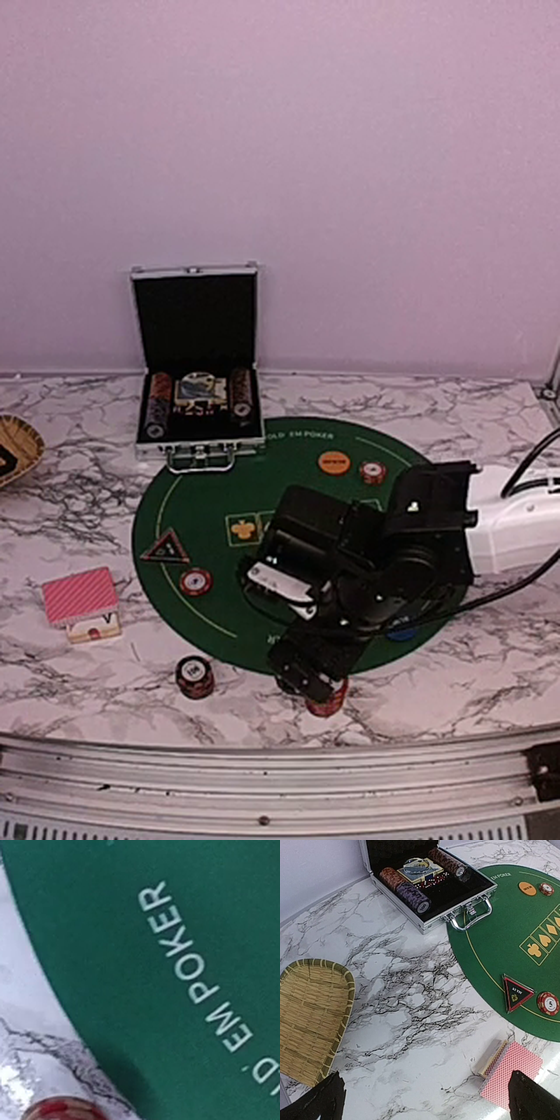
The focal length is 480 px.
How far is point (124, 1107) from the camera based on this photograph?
18.6cm

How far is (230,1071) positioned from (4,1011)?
91 mm

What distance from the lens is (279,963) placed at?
0.595 feet

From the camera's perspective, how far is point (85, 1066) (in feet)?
0.597

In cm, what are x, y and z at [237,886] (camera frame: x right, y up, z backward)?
(3.7, 3.4, -17.5)

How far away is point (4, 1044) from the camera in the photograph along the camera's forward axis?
0.582ft

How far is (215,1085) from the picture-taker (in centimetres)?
18.6

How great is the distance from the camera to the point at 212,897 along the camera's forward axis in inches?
6.87

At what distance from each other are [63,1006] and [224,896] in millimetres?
72

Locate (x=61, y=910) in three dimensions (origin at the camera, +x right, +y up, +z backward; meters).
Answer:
(-0.028, 0.025, -0.170)

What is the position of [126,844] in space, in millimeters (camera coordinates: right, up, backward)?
(-4, 48, -168)

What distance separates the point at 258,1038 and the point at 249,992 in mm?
19

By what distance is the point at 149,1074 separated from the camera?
18.3 cm

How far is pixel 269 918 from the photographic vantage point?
17.8 cm

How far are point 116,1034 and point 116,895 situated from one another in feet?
0.168

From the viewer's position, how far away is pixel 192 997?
0.180 m
